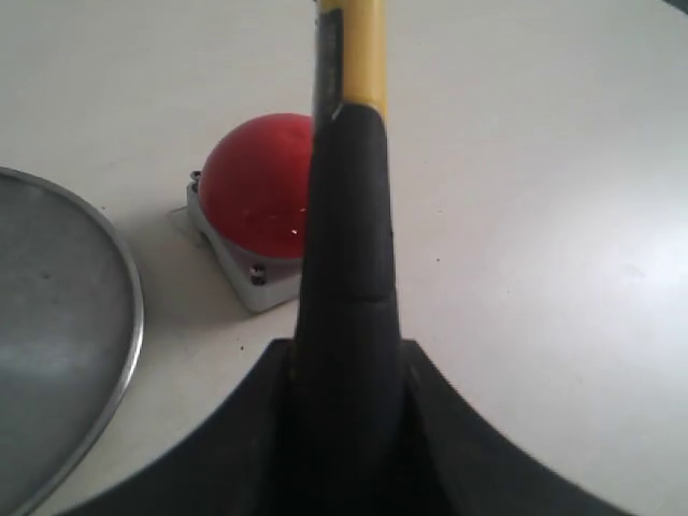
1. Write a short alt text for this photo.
A black and yellow object in front of a red domed button on a pale surface, with a round grey item at the left.
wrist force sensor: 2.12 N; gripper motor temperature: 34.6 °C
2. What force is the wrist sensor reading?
2.12 N
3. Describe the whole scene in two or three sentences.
A long black and yellow object stands out in the middle of the view, rising from a dark gripper at the bottom. Behind it, a red dome-shaped button on a pale base rests on a light surface. Part of a round grey metallic item shows at the left edge.
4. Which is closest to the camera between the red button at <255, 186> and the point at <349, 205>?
point at <349, 205>
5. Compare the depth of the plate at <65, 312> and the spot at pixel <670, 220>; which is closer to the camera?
plate at <65, 312>
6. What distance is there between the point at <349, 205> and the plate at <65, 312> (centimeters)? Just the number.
20.9
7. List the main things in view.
Red domed button, round grey metallic item, black and yellow object, dark gripper, pale surface
